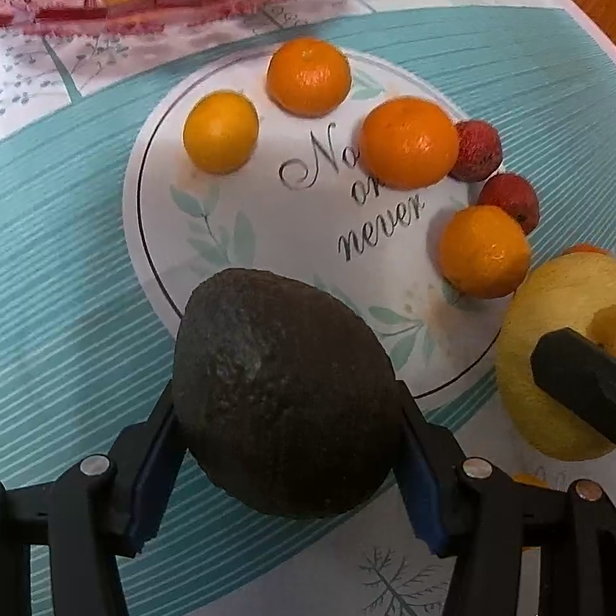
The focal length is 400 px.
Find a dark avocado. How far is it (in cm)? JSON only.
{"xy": [284, 382], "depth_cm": 8.0}
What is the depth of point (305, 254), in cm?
16.4
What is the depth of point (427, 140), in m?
0.152
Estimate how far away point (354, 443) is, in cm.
8.1
